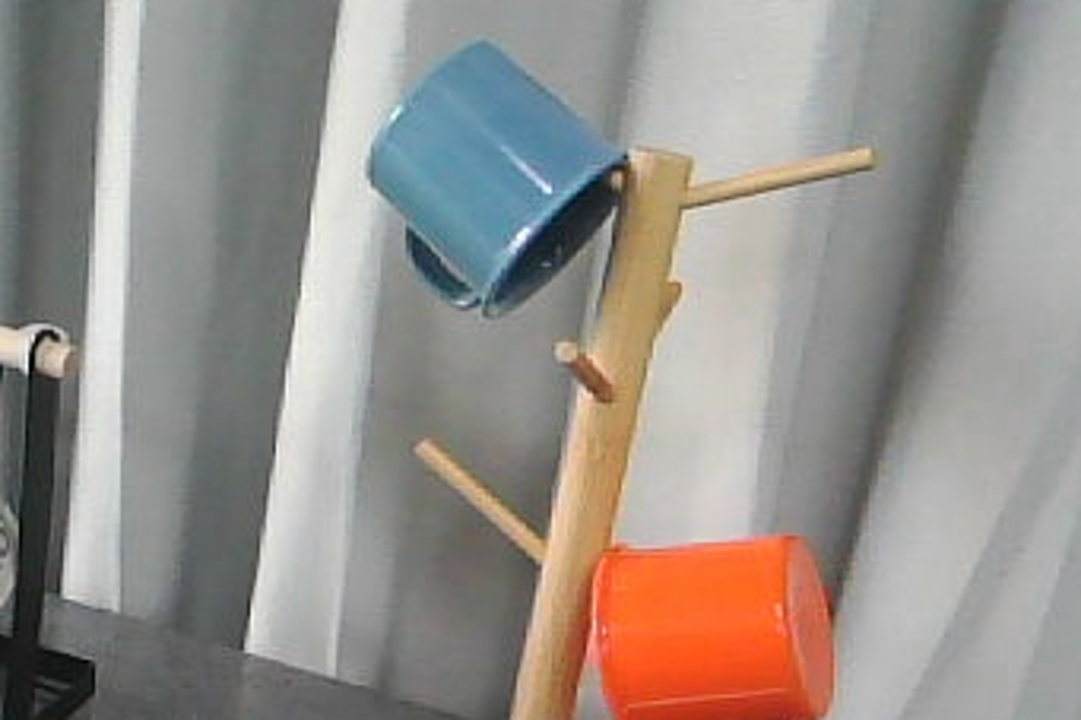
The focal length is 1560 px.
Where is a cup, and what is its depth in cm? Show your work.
Location: (496, 179)
Endpoints: (398, 111), (570, 256)
Size in the image = sqrt((570 - 398)^2 + (256 - 111)^2) = 225 px
Real size ≈ 8.0 cm
Distance from the camera = focal length * real size / size in the image = 1560 * 8.0 / 225 = 55.5 cm
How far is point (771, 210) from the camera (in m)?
0.613
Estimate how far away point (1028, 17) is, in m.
0.591
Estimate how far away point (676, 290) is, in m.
0.596
